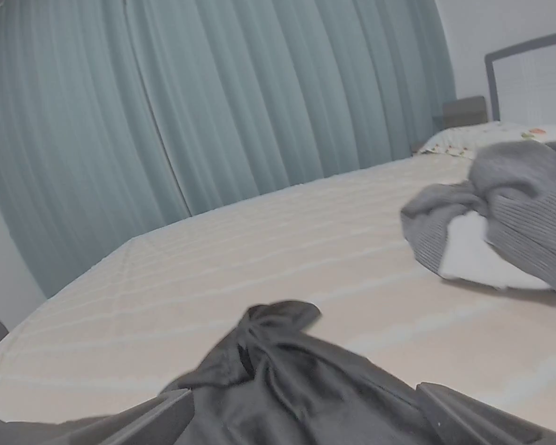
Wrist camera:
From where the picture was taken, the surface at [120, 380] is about 0.2 m away.
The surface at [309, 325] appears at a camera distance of 0.2 m.
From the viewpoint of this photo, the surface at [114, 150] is 1.3 m away.
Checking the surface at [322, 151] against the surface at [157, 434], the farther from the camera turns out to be the surface at [322, 151].
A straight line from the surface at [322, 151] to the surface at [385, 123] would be 0.4 m long.
